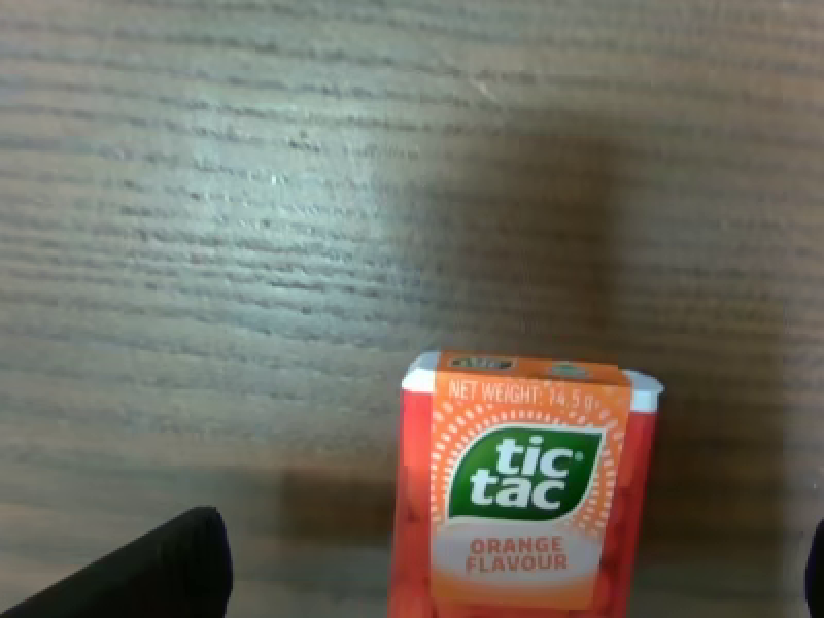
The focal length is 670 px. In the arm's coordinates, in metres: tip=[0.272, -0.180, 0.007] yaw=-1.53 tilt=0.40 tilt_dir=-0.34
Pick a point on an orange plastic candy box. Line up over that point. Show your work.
Orange plastic candy box: at (524, 483)
Going straight down, the gripper lands at: (506, 557)
Offset right in the image ≈ 0.002 m
Offset up in the image ≈ 0.014 m
Image right, in the arm's axes = (cos(yaw), sin(yaw)) = (cos(-1.53), sin(-1.53)) = (0.041, -0.999)
Image up, in the arm's axes = (-sin(yaw), cos(yaw)) = (0.999, 0.041)
Move = offset right × image right + offset up × image up = 0.002 × (0.041, -0.999) + 0.014 × (0.999, 0.041) = (0.014, -0.001) m
Target = tip + move = (0.272, -0.180) + (0.014, -0.001) = (0.286, -0.181) m
Distance to move = √(0.014² + (-0.001)²) = 0.014 m
Lined up already (within 0.02 m)? 0.014 < 0.02, so yes
